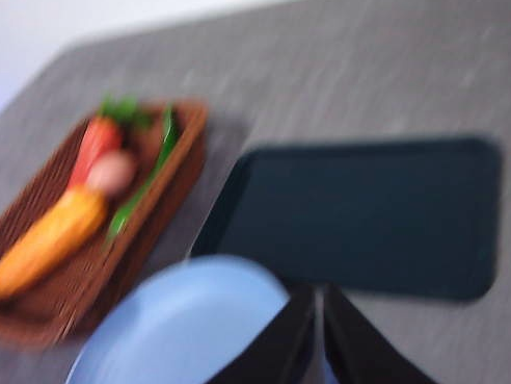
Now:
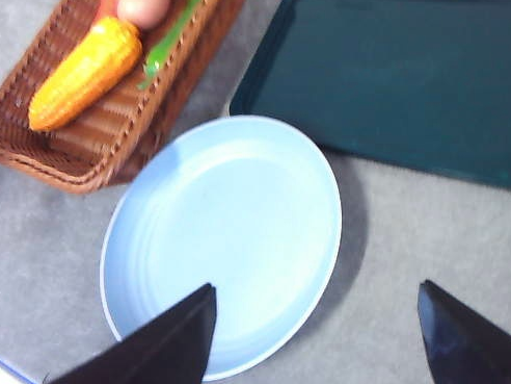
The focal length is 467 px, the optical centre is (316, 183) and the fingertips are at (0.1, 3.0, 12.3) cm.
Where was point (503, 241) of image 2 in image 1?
[453, 353]
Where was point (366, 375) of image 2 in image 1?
out of view
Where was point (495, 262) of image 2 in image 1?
[450, 373]
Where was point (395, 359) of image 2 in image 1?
out of view
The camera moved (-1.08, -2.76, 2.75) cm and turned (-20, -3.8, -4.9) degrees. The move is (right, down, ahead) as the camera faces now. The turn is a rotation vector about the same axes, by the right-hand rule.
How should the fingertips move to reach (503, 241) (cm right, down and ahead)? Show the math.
Match in image 1: (453, 353)
Lens distortion: small
Without the rotation = (453, 353) rotated by (20, 3.8, 4.9) degrees = (470, 196)
Parallax in y = 196 − 241 = -45 px
Pixels from centre = 196 − 183 = 13 px
Depth = (focal length × move down − pixels from centre × move ahead) / parallax = (467 × (-2.76) − 13 × 2.75) / (-45) = (-1288.92 − 35.75) / (-45) = -1324.67 / (-45) = 29.4 cm
Right of the camera ≈ 11.6 cm
Down from the camera ≈ 3.7 cm
Offset = (right, down, depth) − fingertips = (11.6, 3.7, 29.4) − (0.1, 3.0, 12.3) = (11.5, 0.7, 17.1) cm
Between the fingers? no
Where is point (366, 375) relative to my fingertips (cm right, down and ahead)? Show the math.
Match in image 1: out of view, so can't triangulate
Depth by eye ≈ 29.0 cm
Right of the camera ≈ 3.0 cm
Down from the camera ≈ 11.8 cm
Offset = (right, down, depth) − fingertips = (3.0, 11.8, 29.0) − (0.1, 3.0, 12.3) = (2.9, 8.8, 16.7) cm
Between the fingers? no
